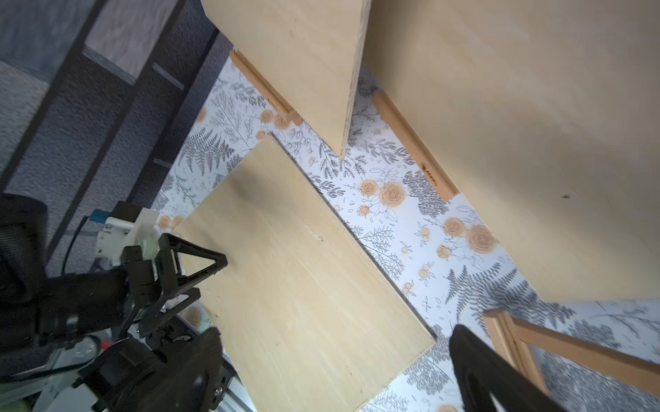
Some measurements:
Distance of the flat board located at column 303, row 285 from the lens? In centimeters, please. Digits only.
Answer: 40.9
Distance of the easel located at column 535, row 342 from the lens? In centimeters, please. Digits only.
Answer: 25.9
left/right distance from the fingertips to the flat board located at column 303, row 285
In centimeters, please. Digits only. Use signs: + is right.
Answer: -5.4
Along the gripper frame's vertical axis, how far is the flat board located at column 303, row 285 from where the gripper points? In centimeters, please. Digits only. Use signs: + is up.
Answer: -21.0
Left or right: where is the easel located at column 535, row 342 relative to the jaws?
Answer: right
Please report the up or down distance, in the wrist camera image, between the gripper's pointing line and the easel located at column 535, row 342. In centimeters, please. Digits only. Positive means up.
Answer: -15.5
